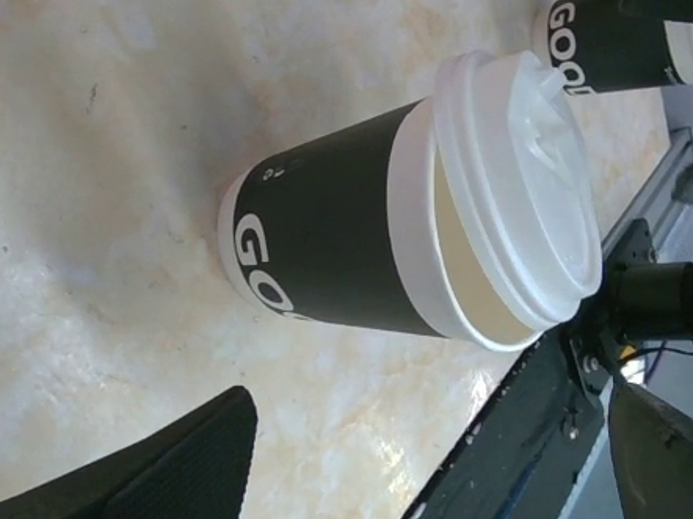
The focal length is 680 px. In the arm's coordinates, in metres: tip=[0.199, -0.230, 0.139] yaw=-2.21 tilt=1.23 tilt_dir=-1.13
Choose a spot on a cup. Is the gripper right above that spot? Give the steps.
Cup: at (408, 226)
Spot straight below the gripper: (127, 394)
Gap right in the picture: about 0.022 m
Gap up in the picture: about 0.046 m
Picture right, in the arm's axes = (cos(yaw), sin(yaw)) = (cos(-2.21), sin(-2.21)) = (-0.597, -0.803)
Picture up, in the arm's axes = (-sin(yaw), cos(yaw)) = (0.803, -0.597)
Move = gap right * picture right + gap up * picture up = 0.022 * (-0.597, -0.803) + 0.046 * (0.803, -0.597) = (0.024, -0.045) m
New position = tip + move = (0.199, -0.230) + (0.024, -0.045) = (0.223, -0.275) m
Distance to move = sqrt(0.024^2 + (-0.045)^2) = 0.051 m
Lined up (within 0.02 m)? 0.051 >= 0.02, so no
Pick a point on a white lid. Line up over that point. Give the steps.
White lid: at (505, 124)
Spot straight below the gripper: (127, 394)
Gap right in the picture: about 0.031 m
Gap up in the picture: about 0.073 m
Picture right, in the arm's axes = (cos(yaw), sin(yaw)) = (cos(-2.21), sin(-2.21)) = (-0.597, -0.803)
Picture up, in the arm's axes = (-sin(yaw), cos(yaw)) = (0.803, -0.597)
Move = gap right * picture right + gap up * picture up = 0.031 * (-0.597, -0.803) + 0.073 * (0.803, -0.597) = (0.040, -0.068) m
New position = tip + move = (0.199, -0.230) + (0.040, -0.068) = (0.239, -0.298) m
Distance to move = sqrt(0.040^2 + (-0.068)^2) = 0.079 m
Lined up before moving (within 0.02 m)? 0.079 >= 0.02, so no
